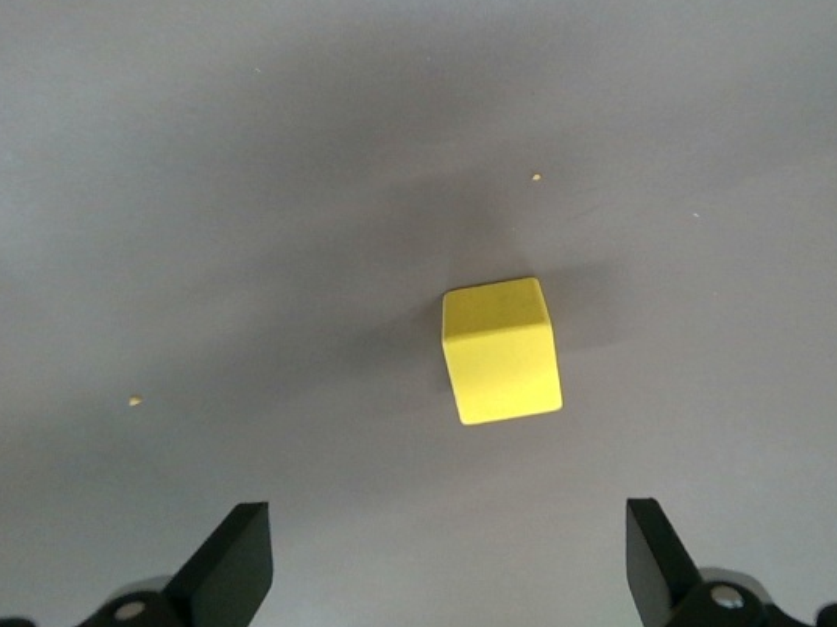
L/R of the yellow block w.r.t. gripper: Right.
TCP approach offset of the yellow block: 108 mm.
Own-frame vertical gripper shift toward the yellow block: Up.
